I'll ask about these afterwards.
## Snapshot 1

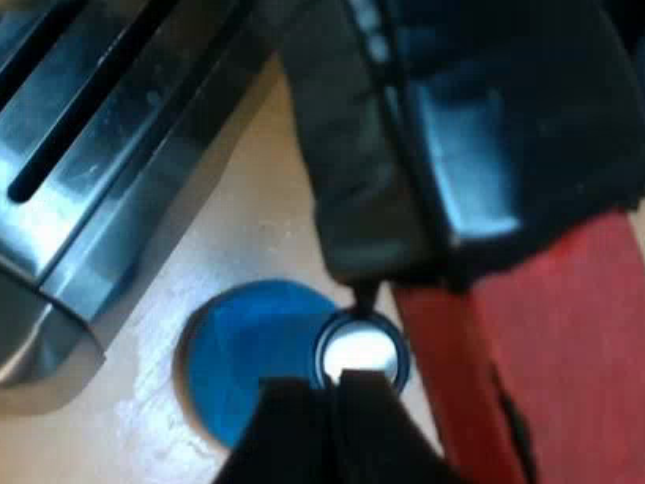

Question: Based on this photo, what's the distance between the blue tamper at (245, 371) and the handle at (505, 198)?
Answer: 16.6 centimeters.

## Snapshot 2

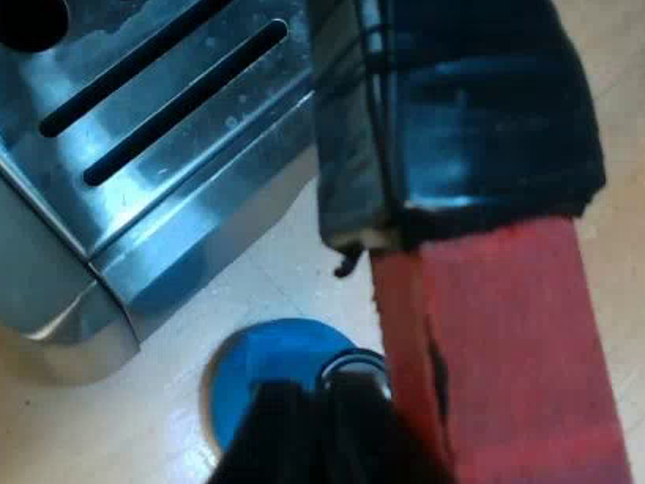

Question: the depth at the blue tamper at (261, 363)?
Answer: 26.7 centimeters.

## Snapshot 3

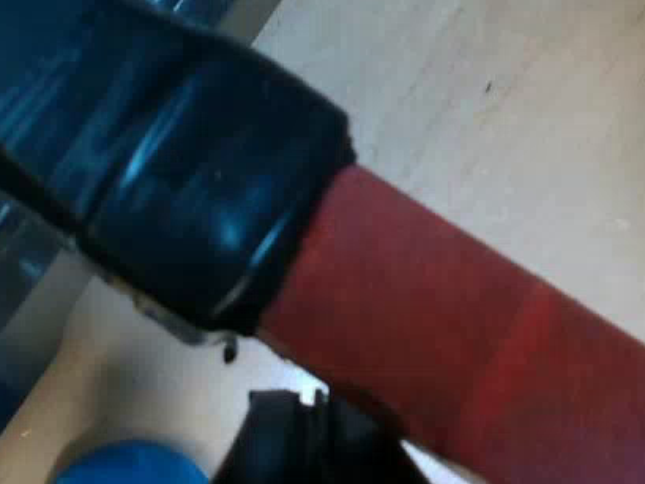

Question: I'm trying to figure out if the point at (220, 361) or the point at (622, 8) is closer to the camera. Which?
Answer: The point at (220, 361).

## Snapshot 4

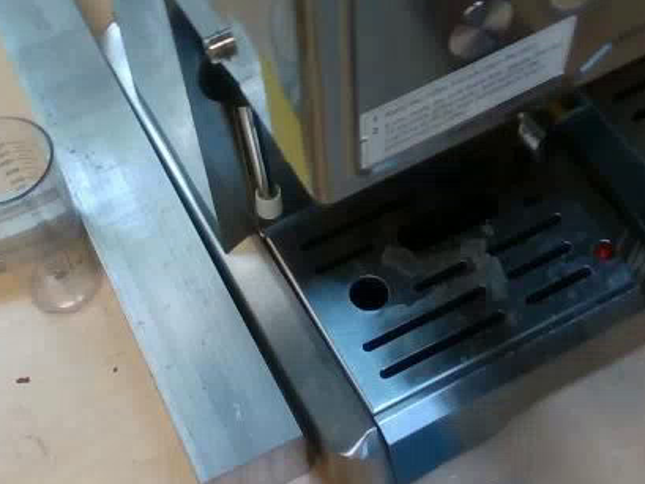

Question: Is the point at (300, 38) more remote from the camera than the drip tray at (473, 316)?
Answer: No.

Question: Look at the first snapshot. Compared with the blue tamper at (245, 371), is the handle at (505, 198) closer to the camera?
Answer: Yes.

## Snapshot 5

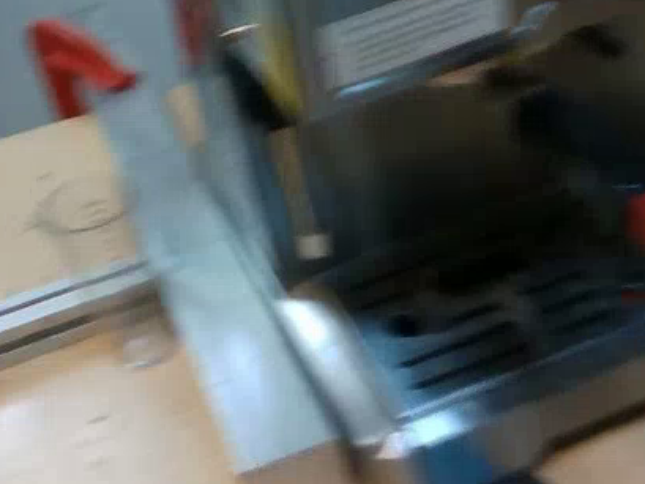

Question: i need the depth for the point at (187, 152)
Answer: 66.0 centimeters.

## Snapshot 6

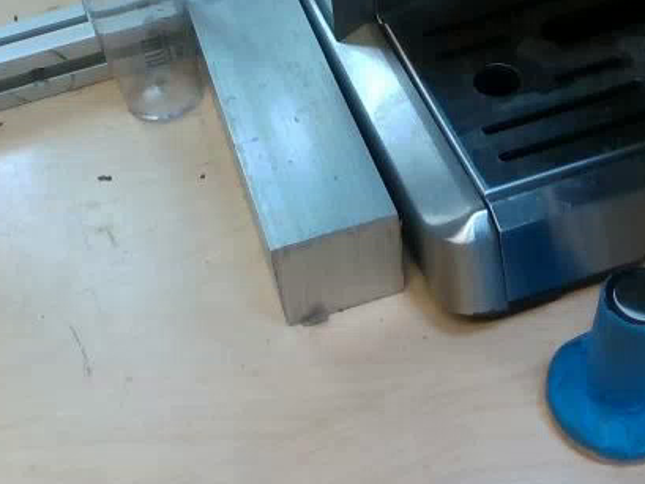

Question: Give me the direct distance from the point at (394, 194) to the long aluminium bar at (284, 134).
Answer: 5.4 centimeters.

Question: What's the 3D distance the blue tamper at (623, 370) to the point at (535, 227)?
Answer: 6.1 centimeters.

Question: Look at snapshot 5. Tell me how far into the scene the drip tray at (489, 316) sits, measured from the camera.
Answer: 49.3 centimeters.

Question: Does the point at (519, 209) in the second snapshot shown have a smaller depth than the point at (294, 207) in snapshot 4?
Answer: Yes.

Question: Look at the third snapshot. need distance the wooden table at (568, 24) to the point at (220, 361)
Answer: 16.4 centimeters.

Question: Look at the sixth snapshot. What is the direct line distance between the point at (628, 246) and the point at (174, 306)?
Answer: 18.6 centimeters.

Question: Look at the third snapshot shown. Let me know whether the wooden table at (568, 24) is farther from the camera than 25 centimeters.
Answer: Yes.

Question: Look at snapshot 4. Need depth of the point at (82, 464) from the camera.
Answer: 47.7 centimeters.

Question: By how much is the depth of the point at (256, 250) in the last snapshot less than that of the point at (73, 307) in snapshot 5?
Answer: 16.5 centimeters.

